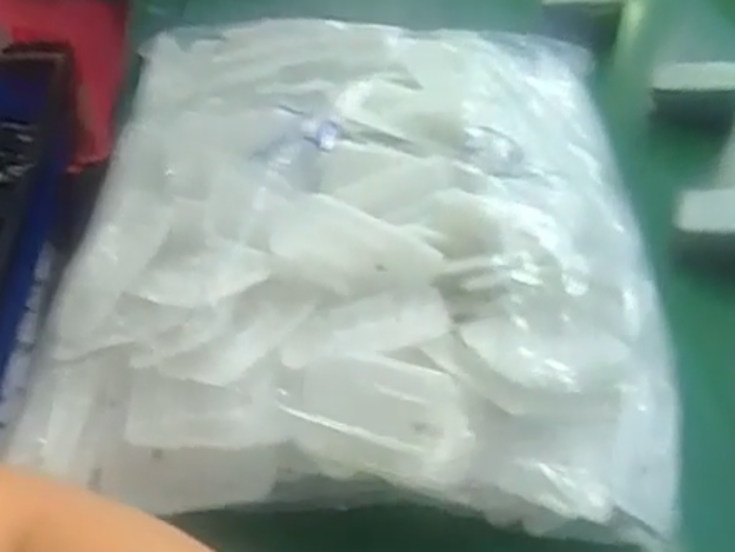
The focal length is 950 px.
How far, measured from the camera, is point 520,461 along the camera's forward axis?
14.56 inches

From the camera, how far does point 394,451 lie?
0.363 metres

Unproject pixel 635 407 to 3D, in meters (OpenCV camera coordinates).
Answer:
(0.113, 0.056, 0.393)

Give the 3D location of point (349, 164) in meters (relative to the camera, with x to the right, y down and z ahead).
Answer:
(-0.008, -0.049, 0.429)

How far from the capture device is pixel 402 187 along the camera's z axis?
423 mm

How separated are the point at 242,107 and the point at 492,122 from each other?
0.120 meters

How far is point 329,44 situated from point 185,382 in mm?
201

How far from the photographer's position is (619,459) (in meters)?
0.383

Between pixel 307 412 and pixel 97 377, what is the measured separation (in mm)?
90

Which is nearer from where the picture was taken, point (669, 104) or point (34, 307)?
point (669, 104)

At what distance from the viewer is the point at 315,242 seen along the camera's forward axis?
399mm

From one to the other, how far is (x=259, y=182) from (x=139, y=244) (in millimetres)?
58

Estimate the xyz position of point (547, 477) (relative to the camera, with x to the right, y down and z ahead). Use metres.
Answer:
(0.072, 0.080, 0.371)

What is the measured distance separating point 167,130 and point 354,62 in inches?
3.84

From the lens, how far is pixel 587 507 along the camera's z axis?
37.5 centimetres

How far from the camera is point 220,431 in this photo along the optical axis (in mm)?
368

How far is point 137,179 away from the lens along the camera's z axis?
45.1cm

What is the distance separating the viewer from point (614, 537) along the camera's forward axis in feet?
1.242

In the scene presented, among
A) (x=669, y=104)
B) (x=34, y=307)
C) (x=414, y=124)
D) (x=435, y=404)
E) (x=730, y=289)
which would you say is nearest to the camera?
(x=435, y=404)

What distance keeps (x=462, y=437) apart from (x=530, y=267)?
0.234 feet

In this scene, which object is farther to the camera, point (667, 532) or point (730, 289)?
point (730, 289)

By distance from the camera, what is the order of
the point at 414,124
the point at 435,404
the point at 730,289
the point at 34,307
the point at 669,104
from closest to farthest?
the point at 435,404 < the point at 414,124 < the point at 730,289 < the point at 669,104 < the point at 34,307
